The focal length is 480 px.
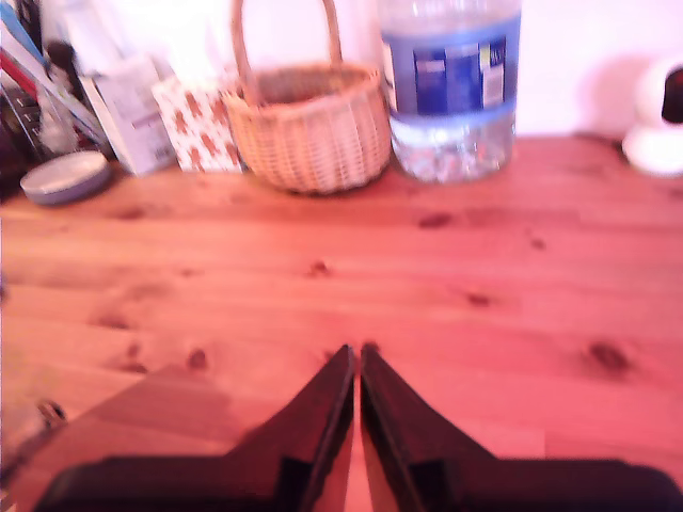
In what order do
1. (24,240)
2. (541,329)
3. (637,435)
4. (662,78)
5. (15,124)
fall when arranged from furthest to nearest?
(15,124) → (24,240) → (662,78) → (541,329) → (637,435)

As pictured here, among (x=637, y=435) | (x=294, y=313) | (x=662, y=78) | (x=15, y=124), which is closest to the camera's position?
(x=637, y=435)

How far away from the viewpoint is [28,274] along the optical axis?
0.578m

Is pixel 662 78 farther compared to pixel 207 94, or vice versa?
pixel 207 94

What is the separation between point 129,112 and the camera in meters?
0.718

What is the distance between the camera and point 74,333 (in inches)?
18.74

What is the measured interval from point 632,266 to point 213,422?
379mm

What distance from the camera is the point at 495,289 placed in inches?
17.17

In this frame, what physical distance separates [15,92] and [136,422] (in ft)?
2.219

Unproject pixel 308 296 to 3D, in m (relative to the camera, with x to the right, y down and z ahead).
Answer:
(-0.039, 0.036, 0.467)

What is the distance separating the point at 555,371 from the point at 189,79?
607 millimetres

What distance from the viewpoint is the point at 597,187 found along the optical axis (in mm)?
548

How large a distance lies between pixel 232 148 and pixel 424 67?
0.313m

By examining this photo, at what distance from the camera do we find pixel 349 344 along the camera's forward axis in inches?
16.09

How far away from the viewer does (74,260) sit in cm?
58.8

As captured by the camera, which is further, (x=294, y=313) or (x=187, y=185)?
(x=187, y=185)

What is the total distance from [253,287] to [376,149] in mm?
240

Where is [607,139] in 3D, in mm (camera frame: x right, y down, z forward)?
(339, -157, 636)

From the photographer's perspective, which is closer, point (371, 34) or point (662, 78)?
point (662, 78)

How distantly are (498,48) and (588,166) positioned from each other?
18.8cm

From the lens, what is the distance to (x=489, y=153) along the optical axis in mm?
582

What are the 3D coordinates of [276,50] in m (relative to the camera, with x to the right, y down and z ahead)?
(-0.104, -0.301, 0.700)

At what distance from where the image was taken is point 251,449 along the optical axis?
0.080 meters
